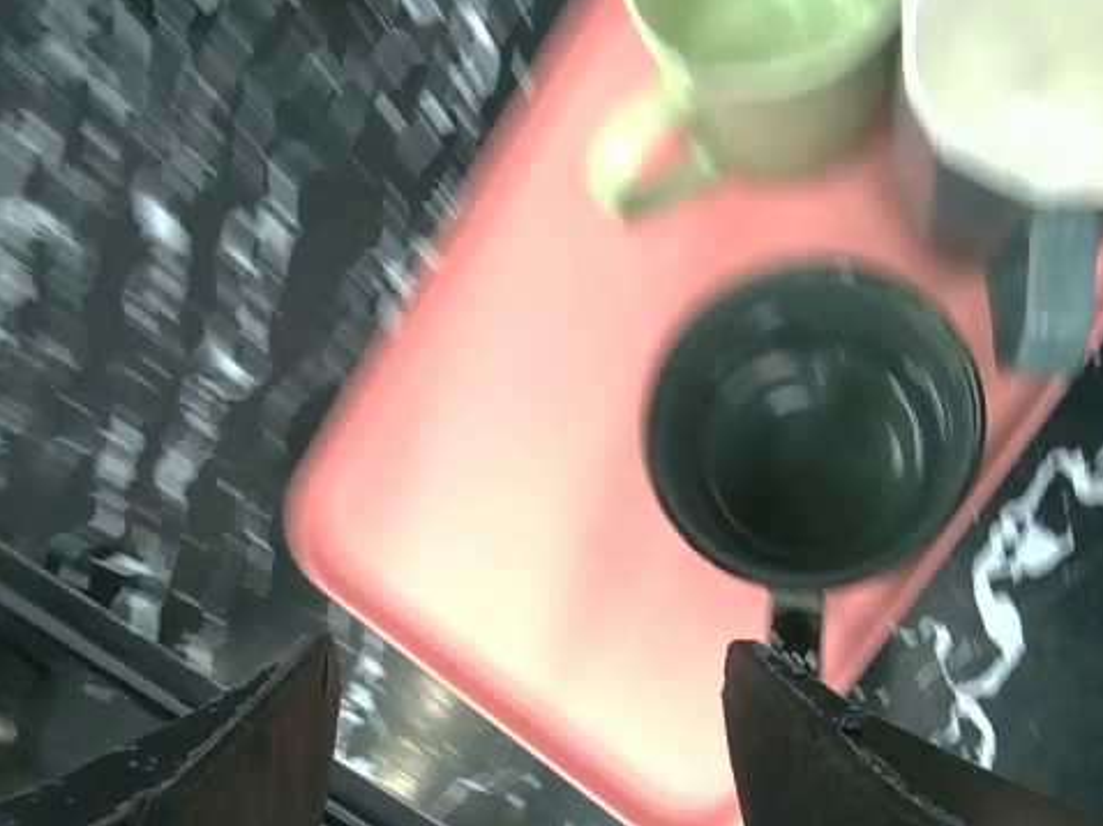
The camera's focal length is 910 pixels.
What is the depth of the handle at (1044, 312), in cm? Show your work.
Actual span ~ 3.9 cm
Edges: (1044, 211), (1044, 374)
Apparent span = 374 - 211 = 163 px
Depth = focal length * actual span / apparent span = 910 * 3.9 / 163 = 21.8 cm
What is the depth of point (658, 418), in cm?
25.5
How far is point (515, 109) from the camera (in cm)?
36.2
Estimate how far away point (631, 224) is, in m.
0.346
